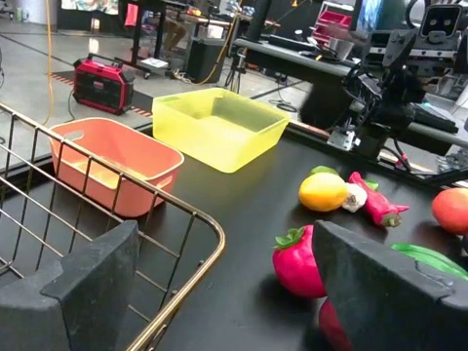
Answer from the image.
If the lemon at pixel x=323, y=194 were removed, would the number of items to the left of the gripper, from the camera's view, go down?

no

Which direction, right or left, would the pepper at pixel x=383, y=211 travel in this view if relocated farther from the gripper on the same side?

right

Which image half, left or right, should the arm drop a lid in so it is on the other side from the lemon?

left

